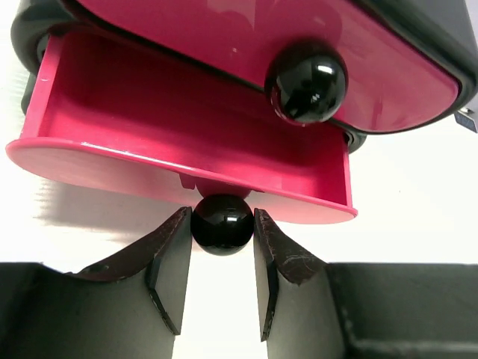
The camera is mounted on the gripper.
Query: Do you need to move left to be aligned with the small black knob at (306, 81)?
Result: Nope
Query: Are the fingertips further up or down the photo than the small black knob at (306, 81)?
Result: The fingertips are further down in the photo.
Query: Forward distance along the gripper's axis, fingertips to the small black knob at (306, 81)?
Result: 9 mm along the approach axis.
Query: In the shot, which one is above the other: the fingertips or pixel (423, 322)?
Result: In the shot, the fingertips are above pixel (423, 322).
